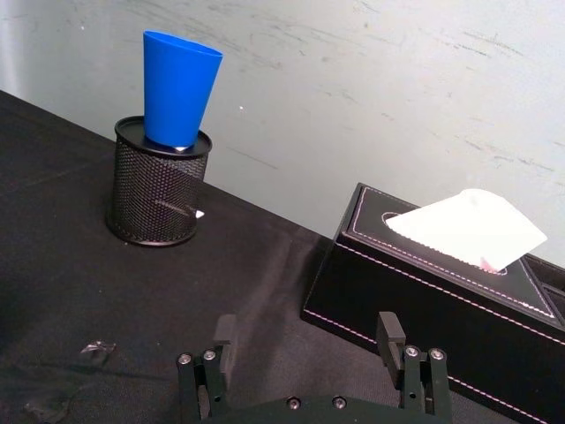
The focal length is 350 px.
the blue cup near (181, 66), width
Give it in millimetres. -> 50 mm
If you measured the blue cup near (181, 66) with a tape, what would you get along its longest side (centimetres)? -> 9 cm
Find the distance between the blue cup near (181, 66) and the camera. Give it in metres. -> 0.26 m
